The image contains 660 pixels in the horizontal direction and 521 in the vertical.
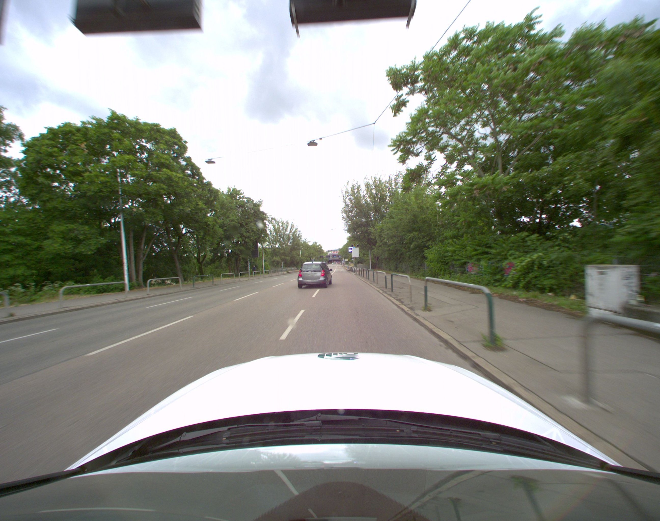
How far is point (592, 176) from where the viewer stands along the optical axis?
7282mm

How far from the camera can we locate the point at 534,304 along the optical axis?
6944 millimetres

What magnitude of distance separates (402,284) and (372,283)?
2676mm

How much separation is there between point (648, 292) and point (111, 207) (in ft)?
86.8

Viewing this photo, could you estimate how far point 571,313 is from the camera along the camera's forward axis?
5.74 m

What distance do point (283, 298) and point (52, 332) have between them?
21.4ft

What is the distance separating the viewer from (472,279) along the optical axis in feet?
36.1

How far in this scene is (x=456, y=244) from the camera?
49.9ft

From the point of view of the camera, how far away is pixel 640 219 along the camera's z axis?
5.85m

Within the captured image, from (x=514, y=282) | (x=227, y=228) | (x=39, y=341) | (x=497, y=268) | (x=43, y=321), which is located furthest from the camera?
(x=227, y=228)

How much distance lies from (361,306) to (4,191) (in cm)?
3379

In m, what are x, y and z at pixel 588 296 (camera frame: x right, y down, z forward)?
(5.21, 0.77, 5.07)

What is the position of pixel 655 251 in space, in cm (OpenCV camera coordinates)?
(727, -17, 560)

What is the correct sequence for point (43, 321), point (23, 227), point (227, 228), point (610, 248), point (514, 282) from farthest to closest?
point (227, 228), point (23, 227), point (514, 282), point (43, 321), point (610, 248)

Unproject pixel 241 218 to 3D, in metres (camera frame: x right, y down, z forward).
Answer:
(-13.10, -5.60, 34.80)

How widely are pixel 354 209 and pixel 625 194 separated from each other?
38.6m

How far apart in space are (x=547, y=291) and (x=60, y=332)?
48.0 feet

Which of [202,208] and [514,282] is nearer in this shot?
[514,282]

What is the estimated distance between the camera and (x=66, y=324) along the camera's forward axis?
279 inches

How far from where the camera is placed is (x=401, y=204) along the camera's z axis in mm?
22937

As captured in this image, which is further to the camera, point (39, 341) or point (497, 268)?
point (497, 268)

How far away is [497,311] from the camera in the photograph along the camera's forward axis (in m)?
6.42

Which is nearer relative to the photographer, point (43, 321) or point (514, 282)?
point (43, 321)
